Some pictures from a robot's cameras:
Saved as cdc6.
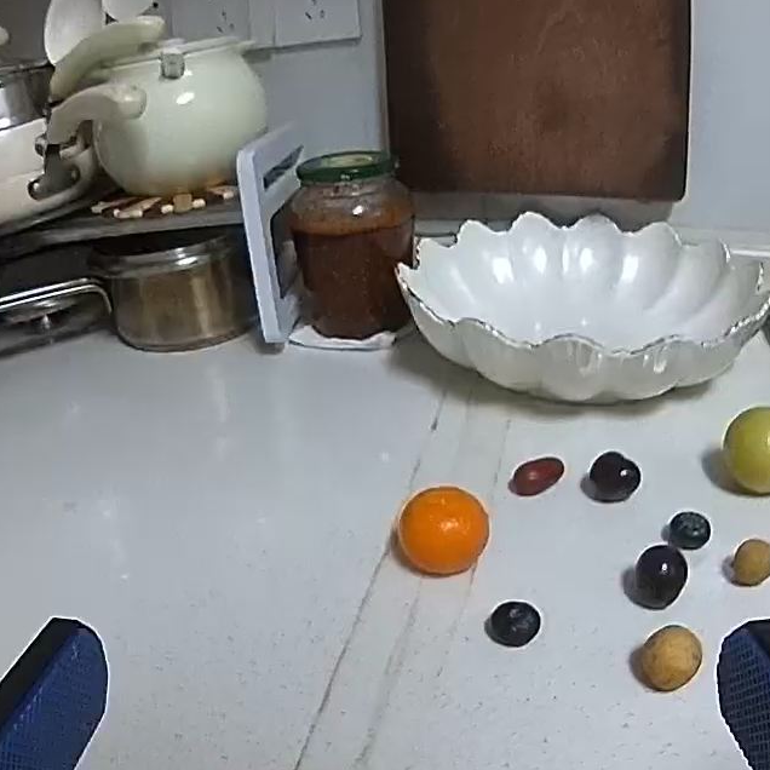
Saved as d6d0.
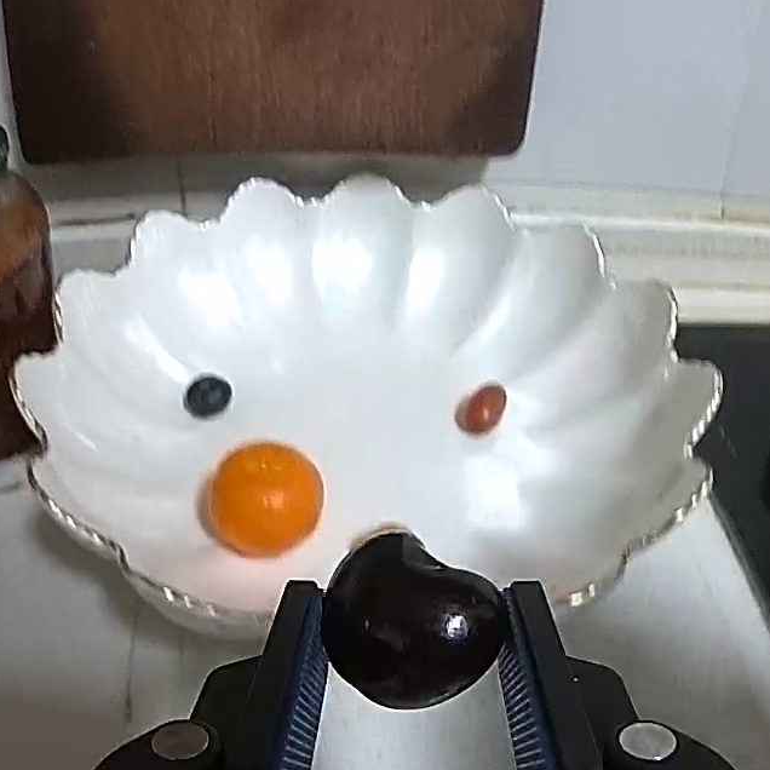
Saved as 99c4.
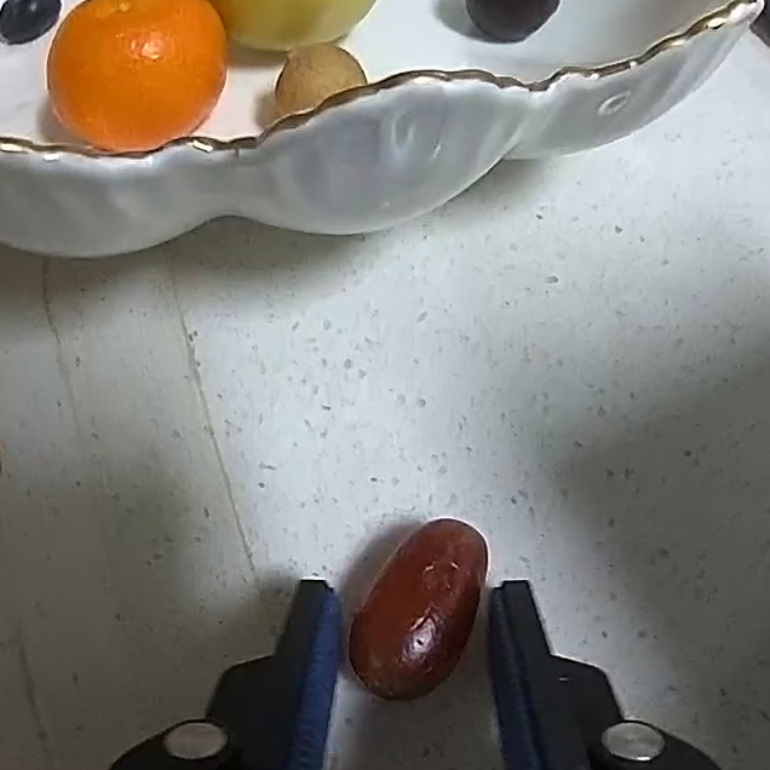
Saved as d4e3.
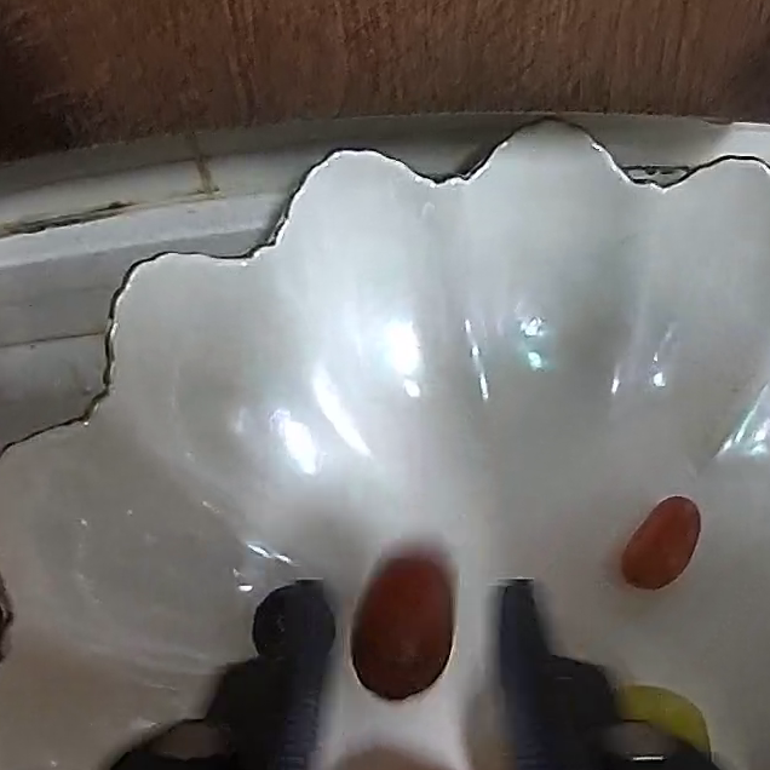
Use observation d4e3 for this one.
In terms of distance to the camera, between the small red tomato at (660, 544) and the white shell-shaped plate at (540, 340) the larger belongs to the white shell-shaped plate.
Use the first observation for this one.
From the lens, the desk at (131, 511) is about four hundred thirty-three millimetres away.
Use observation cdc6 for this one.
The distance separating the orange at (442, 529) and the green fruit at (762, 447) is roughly one hundred eighty-six millimetres.
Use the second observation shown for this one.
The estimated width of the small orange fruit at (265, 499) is forty-six millimetres.
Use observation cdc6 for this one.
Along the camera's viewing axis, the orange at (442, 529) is three hundred fifty-four millimetres out.
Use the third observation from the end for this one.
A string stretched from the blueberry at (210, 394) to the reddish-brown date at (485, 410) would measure one hundred twenty-seven millimetres.
